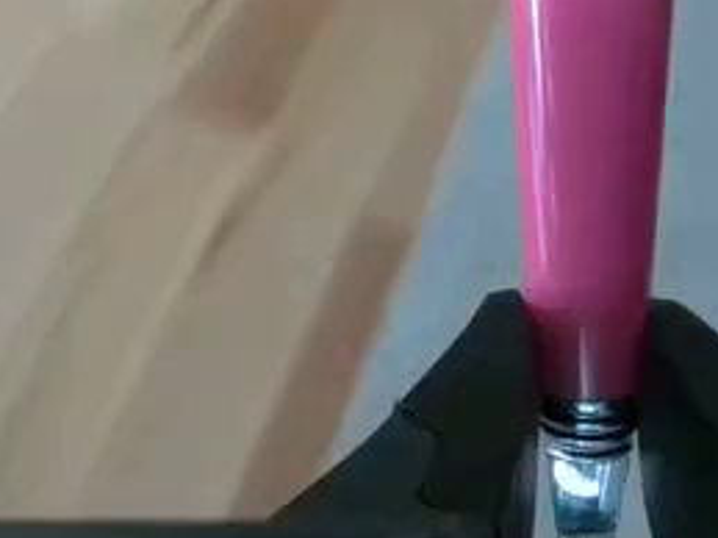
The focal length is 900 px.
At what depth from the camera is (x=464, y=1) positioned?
379mm

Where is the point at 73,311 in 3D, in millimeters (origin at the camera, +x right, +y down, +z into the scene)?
(-91, 13, 316)

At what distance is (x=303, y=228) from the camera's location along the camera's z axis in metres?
0.33

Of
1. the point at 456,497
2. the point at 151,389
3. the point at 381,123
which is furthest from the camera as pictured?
the point at 381,123

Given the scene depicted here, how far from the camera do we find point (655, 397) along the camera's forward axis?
87 millimetres

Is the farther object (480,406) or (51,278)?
(51,278)

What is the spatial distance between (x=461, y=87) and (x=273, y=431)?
154 millimetres

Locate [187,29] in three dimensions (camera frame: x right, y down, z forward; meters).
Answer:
(-0.067, -0.096, 0.368)

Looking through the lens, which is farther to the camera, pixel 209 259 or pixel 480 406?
pixel 209 259

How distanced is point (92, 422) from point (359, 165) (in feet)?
0.41

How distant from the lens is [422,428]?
73 millimetres

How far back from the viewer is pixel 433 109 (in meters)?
0.35

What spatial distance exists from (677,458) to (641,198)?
2.6cm

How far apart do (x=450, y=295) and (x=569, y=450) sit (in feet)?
0.73

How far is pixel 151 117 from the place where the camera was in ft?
1.15

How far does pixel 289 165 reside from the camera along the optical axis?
342mm

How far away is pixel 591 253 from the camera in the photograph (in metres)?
0.09

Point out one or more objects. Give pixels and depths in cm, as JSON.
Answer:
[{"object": "pink handle", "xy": [586, 364], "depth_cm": 9.5}]
